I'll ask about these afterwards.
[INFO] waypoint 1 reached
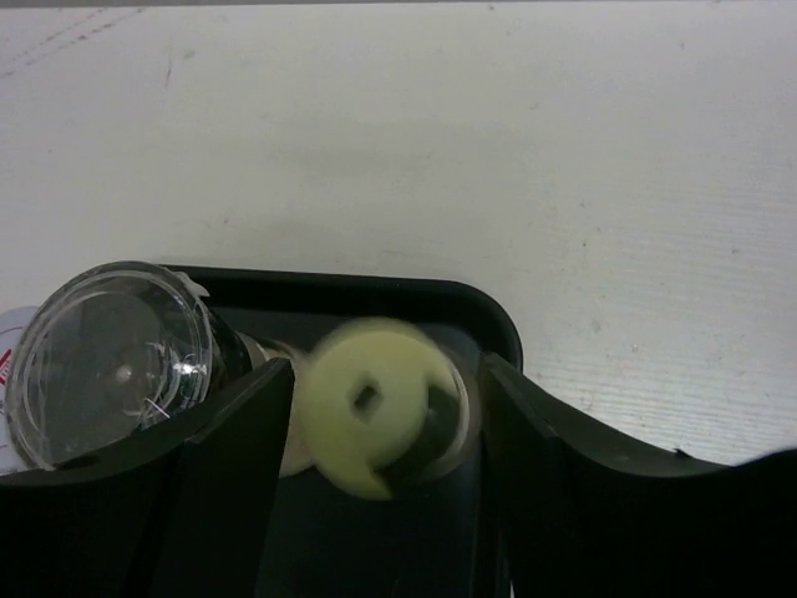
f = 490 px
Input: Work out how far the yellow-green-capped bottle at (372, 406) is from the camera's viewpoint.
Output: 13.7 cm
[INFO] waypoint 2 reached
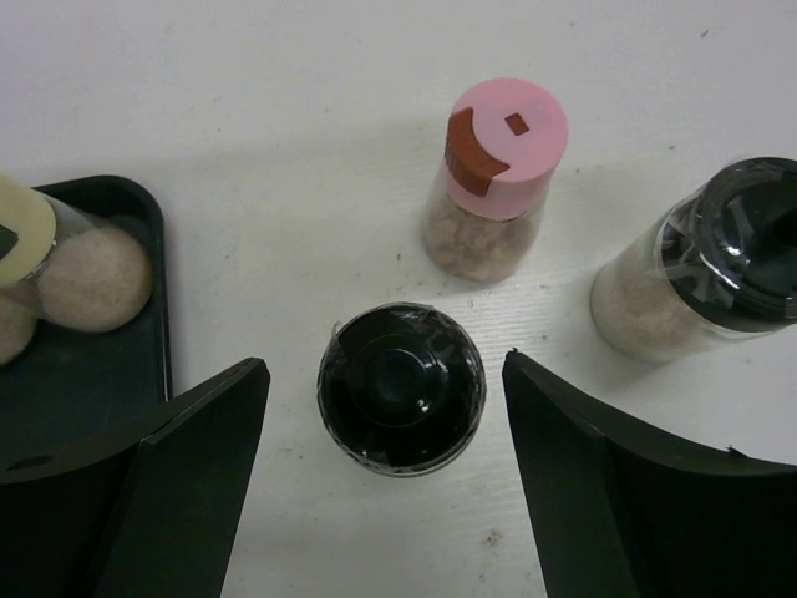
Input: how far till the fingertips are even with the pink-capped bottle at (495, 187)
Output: 7.2 cm
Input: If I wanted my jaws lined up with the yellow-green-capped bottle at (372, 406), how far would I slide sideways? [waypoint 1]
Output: Left: 0.3 cm
